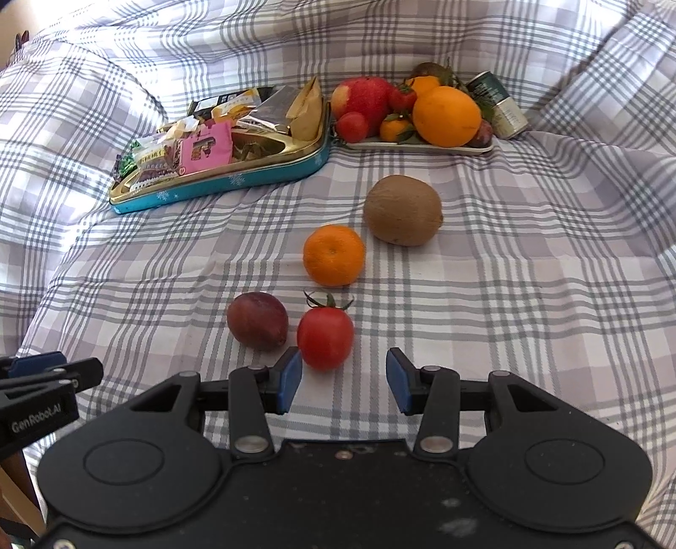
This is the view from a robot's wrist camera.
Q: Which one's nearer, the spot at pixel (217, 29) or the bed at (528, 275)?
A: bed at (528, 275)
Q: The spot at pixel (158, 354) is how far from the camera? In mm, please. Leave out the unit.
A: 202
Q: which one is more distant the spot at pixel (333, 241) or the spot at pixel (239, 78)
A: spot at pixel (239, 78)
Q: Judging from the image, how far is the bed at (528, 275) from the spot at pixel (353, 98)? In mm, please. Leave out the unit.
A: 253
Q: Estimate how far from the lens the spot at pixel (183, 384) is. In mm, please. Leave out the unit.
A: 78
